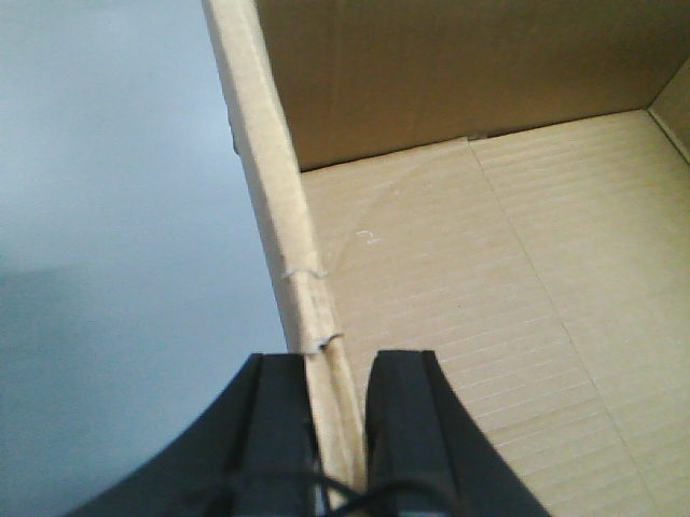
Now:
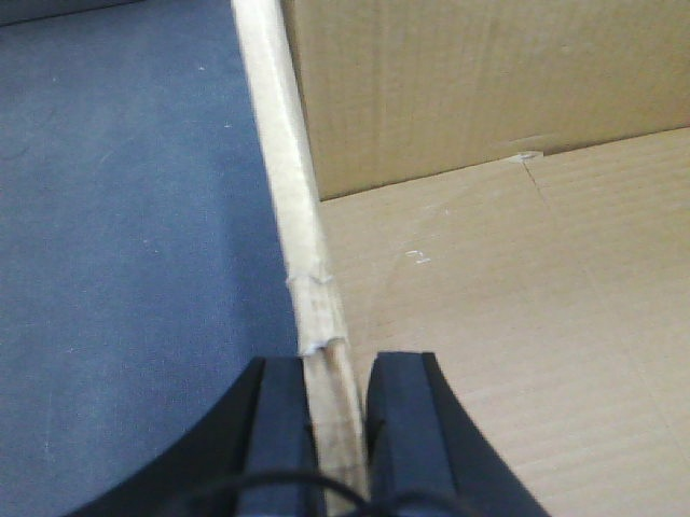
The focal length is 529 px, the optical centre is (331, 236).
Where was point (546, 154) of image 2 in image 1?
[489, 136]
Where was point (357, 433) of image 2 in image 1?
moved
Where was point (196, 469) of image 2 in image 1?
on the gripper
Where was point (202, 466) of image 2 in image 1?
on the gripper
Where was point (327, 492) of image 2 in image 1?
on the gripper
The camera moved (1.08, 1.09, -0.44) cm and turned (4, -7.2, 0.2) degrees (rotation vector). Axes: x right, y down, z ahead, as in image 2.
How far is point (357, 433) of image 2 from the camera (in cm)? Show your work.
Same point in image 1: it moved, so can't triangulate
Estimated depth: about 8.8 cm
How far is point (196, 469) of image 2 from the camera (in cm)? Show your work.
Same point in image 1: it moves with the camera, so can't triangulate
Estimated depth: about 7.0 cm
